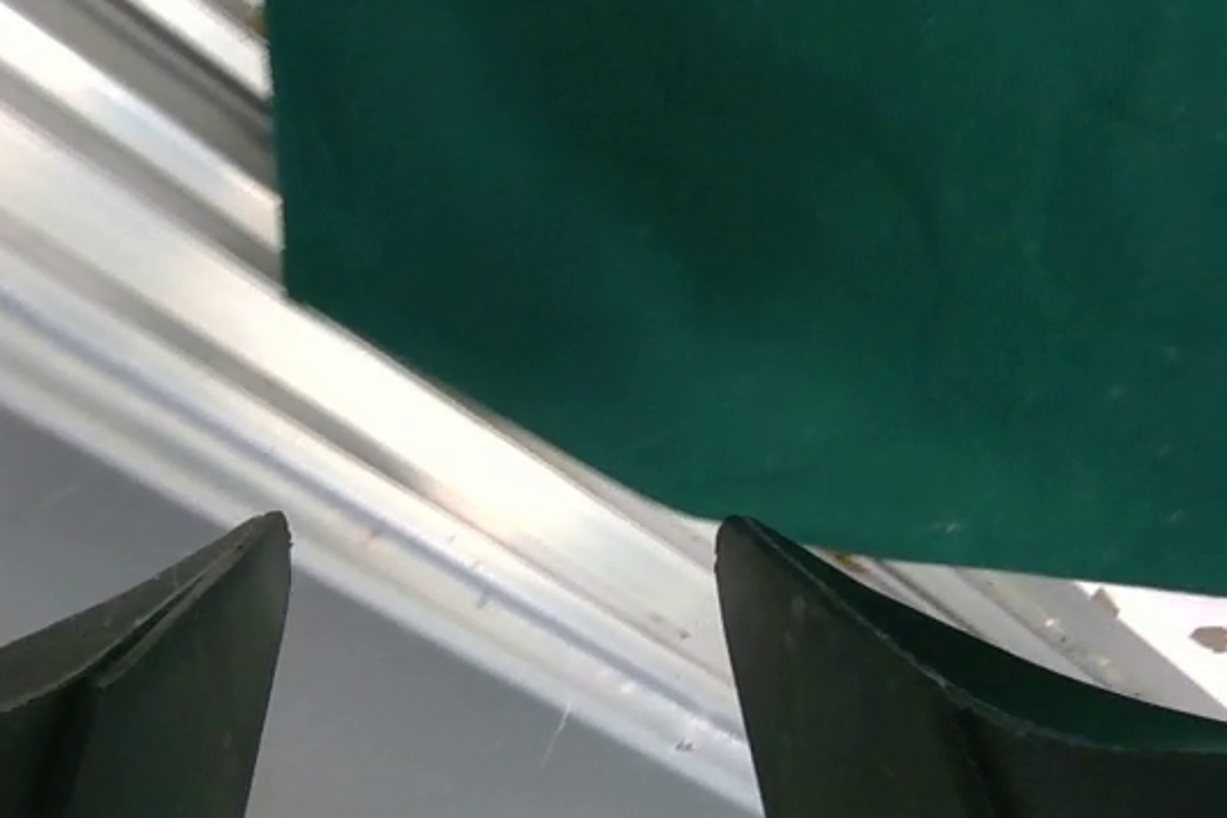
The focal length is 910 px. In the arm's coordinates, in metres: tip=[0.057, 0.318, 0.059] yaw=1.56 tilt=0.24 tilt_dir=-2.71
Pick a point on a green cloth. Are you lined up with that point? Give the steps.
Green cloth: pixel (798, 186)
Spot straight below the gripper: (530, 366)
Gap right in the image ≈ 0.047 m
Gap up in the image ≈ 0.043 m
Image right, in the arm's axes = (cos(yaw), sin(yaw)) = (cos(1.56), sin(1.56)) = (0.011, 1.000)
Image up, in the arm's axes = (-sin(yaw), cos(yaw)) = (-1.000, 0.011)
Move = gap right · image right + gap up · image up = 0.047 · (0.011, 1.000) + 0.043 · (-1.000, 0.011) = (-0.042, 0.047) m
Goal = tip + move = (0.057, 0.318) + (-0.042, 0.047) = (0.015, 0.365) m
Length of the move = √((-0.042)² + 0.047²) = 0.063 m
Lined up (within 0.02 m)? 0.063 ≥ 0.02, so no
